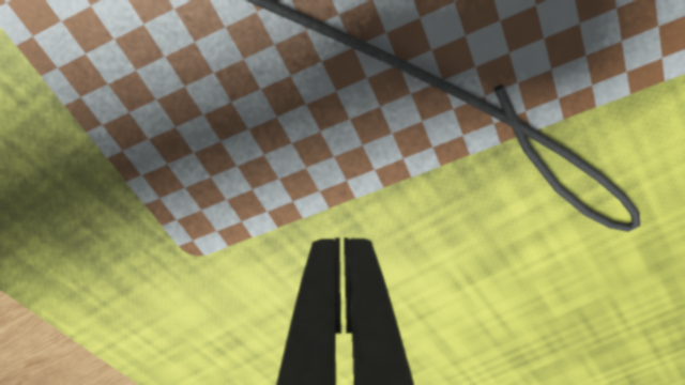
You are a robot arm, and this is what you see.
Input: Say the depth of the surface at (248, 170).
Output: 20.2 cm.
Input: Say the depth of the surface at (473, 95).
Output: 18.4 cm.
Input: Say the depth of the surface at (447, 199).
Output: 21.1 cm.
